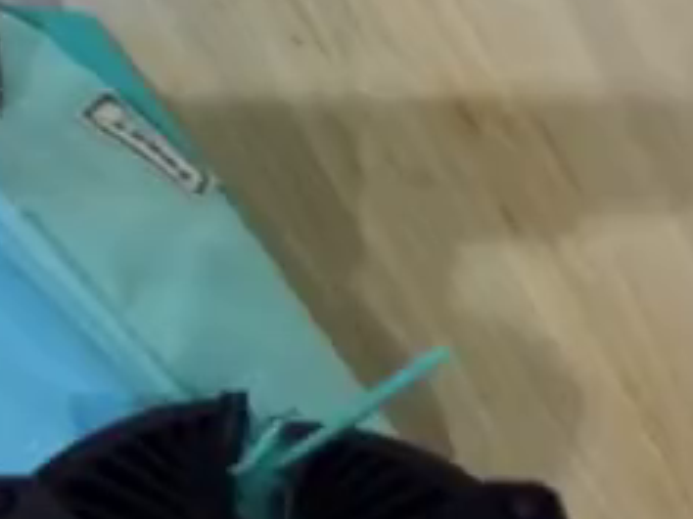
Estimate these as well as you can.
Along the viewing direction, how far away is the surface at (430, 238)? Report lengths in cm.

29.5 cm

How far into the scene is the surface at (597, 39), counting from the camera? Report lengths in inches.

11.7 in

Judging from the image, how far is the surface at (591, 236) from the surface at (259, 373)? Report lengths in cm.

12.3 cm

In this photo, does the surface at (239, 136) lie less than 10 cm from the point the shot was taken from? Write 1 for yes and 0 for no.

0

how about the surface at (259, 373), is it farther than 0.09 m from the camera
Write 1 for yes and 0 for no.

1

